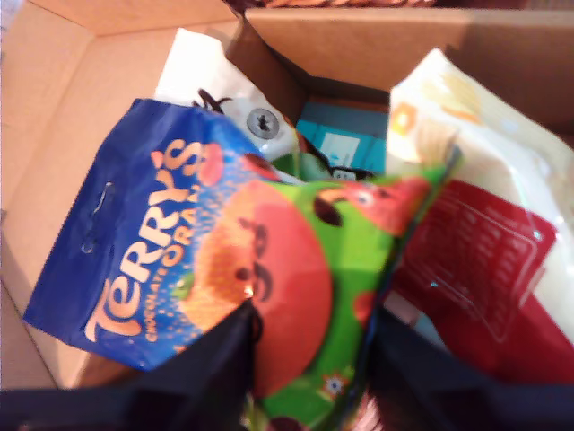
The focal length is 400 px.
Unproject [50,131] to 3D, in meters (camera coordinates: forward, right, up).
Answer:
(0.306, -0.182, 0.067)

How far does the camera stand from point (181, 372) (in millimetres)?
86

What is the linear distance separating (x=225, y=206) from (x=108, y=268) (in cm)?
6.3

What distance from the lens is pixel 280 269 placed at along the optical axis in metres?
0.101

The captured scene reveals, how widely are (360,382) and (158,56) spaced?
0.675ft

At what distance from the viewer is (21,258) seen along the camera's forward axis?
0.266 meters

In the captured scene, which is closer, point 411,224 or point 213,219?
point 411,224

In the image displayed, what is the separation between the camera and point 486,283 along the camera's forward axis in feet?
0.333

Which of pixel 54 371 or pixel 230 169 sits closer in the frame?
pixel 230 169

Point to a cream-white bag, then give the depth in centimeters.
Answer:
[503,153], 10.3 centimeters

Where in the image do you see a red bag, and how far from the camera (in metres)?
(484, 269), 0.102 metres

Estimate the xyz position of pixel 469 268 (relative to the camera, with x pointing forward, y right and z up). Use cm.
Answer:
(10.6, 4.6, -1.2)

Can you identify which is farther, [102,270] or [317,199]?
[102,270]

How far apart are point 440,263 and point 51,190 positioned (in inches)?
10.13

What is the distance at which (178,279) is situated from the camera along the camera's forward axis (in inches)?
5.30

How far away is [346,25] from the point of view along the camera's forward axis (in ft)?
0.514

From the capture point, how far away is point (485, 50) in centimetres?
13.5

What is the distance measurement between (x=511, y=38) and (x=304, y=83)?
11.9 cm

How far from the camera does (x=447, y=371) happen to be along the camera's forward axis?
3.30 inches
